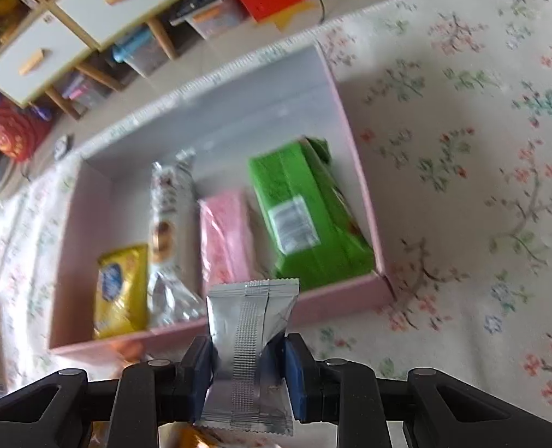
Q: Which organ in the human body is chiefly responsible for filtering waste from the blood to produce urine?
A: The kidneys filter waste from the blood to produce urine.
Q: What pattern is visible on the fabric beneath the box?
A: The fabric bears a pattern of small pink flowers with green foliage on a pale background.
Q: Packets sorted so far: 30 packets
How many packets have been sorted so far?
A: 30 packets.
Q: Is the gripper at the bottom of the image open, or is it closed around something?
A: Closed around a silver packet.
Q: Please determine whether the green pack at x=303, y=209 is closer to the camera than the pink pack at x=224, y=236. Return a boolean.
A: True
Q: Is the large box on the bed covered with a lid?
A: No, its top is open.
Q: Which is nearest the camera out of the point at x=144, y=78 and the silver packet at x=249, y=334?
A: The silver packet at x=249, y=334
